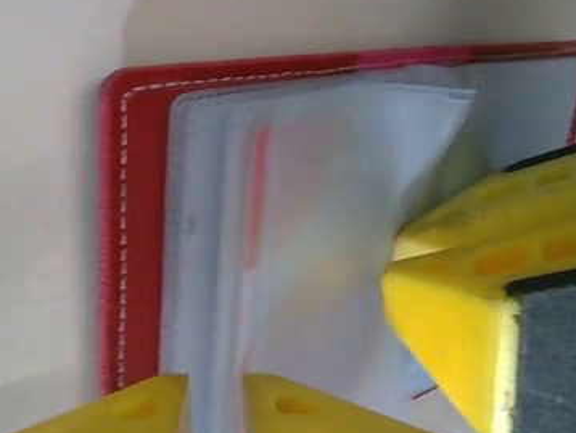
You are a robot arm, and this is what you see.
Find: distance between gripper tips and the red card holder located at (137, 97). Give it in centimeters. 4.9 centimetres.
